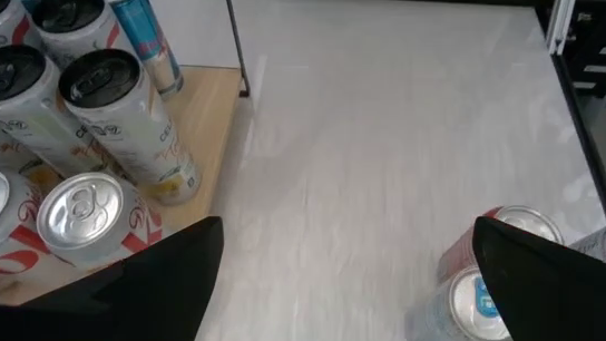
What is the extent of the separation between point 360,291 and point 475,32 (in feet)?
1.443

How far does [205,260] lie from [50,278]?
275 millimetres

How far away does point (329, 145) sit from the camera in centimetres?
45.4

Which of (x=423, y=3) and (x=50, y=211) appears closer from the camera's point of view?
(x=50, y=211)

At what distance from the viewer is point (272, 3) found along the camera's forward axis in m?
0.596

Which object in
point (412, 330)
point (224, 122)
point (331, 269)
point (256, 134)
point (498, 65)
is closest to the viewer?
point (412, 330)

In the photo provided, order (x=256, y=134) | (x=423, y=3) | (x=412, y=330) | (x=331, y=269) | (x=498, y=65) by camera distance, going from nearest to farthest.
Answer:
(x=412, y=330), (x=331, y=269), (x=256, y=134), (x=498, y=65), (x=423, y=3)

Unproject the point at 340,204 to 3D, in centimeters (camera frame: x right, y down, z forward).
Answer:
(4.3, 3.9, 41.3)

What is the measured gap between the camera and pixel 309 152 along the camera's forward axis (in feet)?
1.476

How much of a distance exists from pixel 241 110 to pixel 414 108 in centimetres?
23.4

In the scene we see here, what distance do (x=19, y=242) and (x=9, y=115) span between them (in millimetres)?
87

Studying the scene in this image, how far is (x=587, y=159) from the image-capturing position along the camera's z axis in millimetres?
434

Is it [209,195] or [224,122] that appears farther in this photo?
[224,122]

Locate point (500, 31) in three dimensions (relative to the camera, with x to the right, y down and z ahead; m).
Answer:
(0.310, -0.217, 0.552)

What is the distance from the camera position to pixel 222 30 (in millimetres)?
568

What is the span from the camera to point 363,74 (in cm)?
51.5

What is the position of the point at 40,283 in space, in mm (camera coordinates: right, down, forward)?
(-213, 92, 295)

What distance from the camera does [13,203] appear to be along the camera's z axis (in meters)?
0.243

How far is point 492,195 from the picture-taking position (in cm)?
41.3

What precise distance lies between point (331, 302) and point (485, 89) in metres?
0.359

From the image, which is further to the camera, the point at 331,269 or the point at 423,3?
the point at 423,3

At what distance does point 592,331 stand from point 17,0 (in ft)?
1.342

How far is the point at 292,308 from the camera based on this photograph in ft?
1.177
